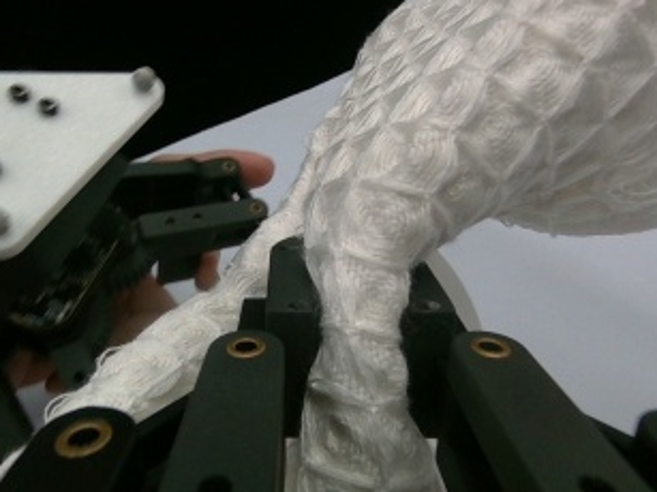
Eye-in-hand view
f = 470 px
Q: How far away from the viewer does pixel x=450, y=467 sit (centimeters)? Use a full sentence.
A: Pixel x=450, y=467 appears at a camera distance of 7.4 cm.
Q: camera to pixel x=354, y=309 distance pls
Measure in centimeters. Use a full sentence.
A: Pixel x=354, y=309 appears at a camera distance of 7.8 cm.
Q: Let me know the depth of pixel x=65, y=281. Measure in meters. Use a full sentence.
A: In camera coordinates, pixel x=65, y=281 has a depth of 0.134 m.
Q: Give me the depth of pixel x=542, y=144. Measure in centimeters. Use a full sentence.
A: From the viewpoint of this photo, pixel x=542, y=144 is 8.2 cm away.
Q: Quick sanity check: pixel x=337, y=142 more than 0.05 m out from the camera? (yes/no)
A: Yes.
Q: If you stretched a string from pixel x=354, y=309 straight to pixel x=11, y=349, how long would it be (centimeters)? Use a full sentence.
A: Taking depth into account, pixel x=354, y=309 and pixel x=11, y=349 are 12.1 cm apart.
